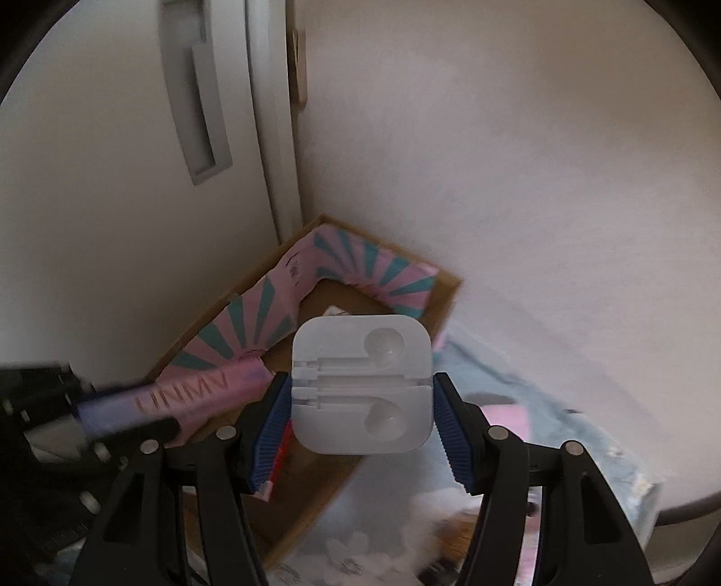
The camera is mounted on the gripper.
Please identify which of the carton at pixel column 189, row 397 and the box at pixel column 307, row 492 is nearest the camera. the carton
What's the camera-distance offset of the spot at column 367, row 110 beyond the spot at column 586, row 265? 3 centimetres
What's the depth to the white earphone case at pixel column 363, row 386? 10 centimetres
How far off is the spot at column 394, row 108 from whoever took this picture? 19 centimetres
